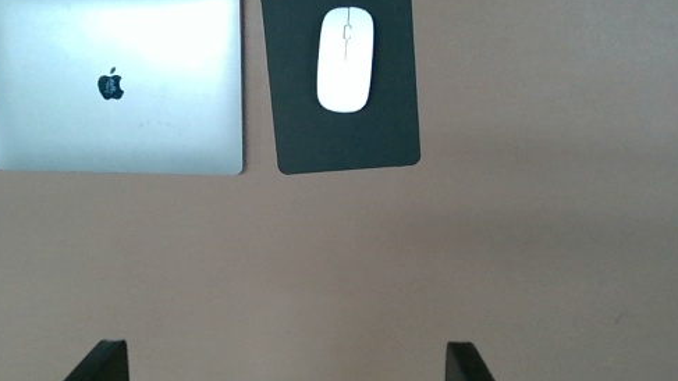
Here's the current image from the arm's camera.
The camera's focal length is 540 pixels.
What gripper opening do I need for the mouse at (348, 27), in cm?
Roughly 5.9 centimetres.

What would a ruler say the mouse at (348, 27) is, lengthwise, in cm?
About 11.4 centimetres, I think.

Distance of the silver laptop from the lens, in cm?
It's 61.2 centimetres away.

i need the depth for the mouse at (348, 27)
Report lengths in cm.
58.5 centimetres from the camera.

